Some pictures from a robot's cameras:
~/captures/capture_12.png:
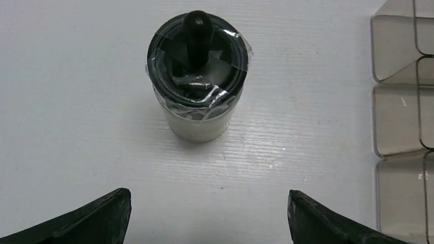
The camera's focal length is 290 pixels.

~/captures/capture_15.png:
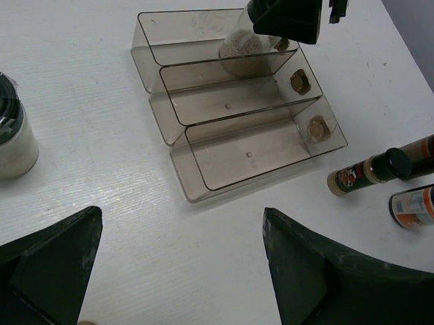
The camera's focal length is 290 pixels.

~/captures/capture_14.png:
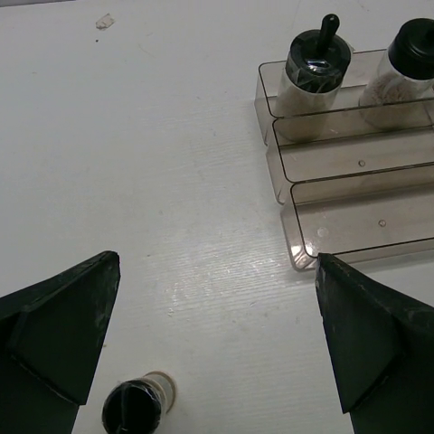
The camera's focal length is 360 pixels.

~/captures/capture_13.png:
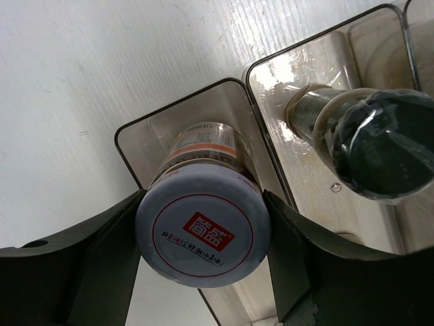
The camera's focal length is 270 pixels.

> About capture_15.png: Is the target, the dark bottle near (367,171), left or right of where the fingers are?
Right
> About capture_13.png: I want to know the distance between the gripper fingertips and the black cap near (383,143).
90 mm
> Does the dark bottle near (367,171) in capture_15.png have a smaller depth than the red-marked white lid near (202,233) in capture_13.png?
No
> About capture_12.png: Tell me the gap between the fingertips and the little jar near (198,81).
67 mm
